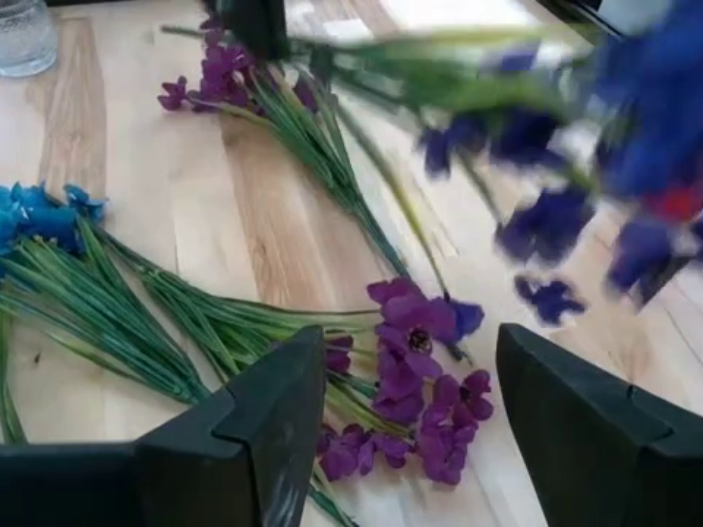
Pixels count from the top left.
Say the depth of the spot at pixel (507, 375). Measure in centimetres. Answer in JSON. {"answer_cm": 9.5}
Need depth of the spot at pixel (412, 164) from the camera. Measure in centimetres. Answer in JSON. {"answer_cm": 36.8}
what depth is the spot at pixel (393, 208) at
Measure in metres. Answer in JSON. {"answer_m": 0.336}
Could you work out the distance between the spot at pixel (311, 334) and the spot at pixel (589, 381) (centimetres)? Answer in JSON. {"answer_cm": 5.3}
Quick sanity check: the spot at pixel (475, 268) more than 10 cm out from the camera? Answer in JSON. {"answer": true}
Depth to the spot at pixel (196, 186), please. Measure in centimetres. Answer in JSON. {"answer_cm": 34.8}
